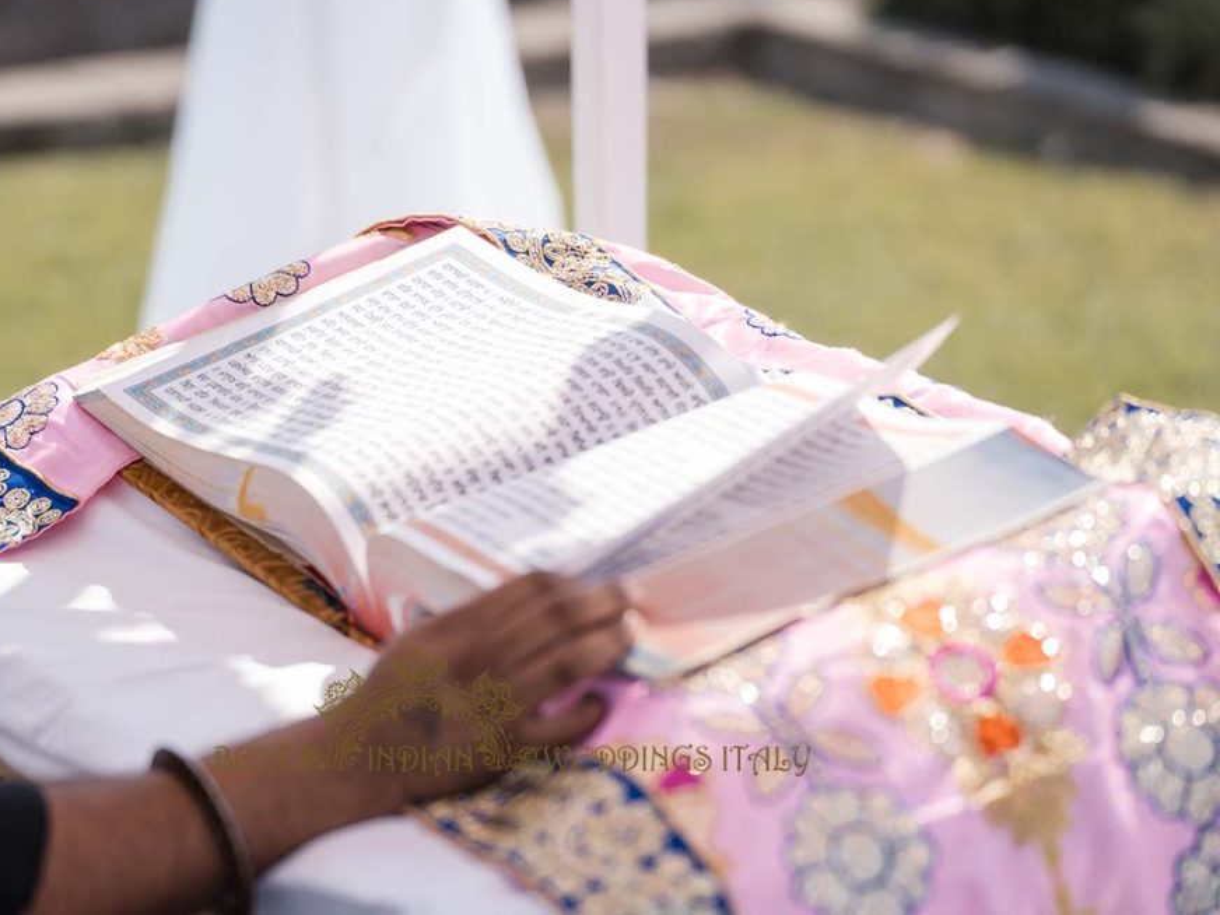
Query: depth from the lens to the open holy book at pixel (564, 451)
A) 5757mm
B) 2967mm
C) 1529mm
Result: C
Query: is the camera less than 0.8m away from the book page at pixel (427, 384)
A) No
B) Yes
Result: A
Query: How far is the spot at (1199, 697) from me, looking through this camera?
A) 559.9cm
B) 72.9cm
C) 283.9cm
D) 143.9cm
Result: D
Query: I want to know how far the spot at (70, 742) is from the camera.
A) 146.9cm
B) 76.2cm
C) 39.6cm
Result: A
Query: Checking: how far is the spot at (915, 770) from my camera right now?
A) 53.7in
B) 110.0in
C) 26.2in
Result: A
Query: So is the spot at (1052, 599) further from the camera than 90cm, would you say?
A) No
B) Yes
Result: B
